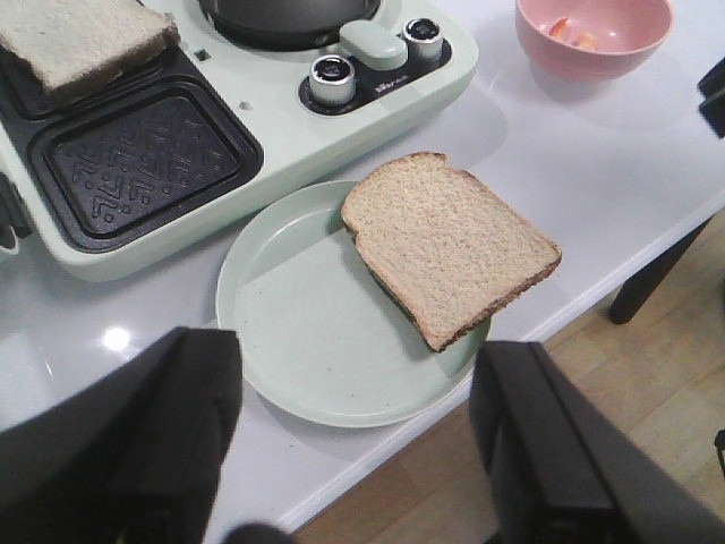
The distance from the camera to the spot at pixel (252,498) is 32 cm.
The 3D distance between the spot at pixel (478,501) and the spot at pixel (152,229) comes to 92 cm.
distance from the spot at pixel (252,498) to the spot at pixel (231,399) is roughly 24 cm
